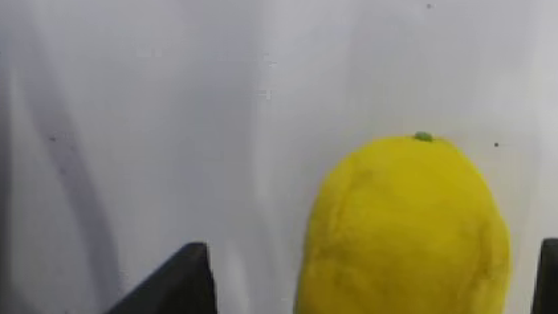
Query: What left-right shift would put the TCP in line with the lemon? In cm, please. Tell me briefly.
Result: Roughly 0.6cm right.
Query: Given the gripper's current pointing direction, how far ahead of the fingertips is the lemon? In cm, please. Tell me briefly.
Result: 0.6cm forward.
